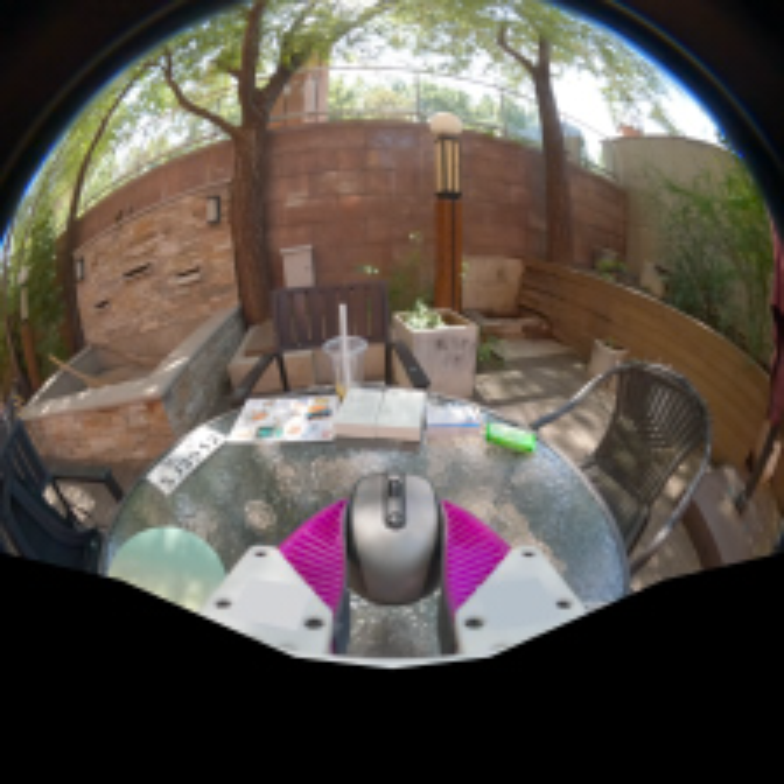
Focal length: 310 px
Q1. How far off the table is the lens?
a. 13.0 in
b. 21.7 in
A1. a. 13.0 in

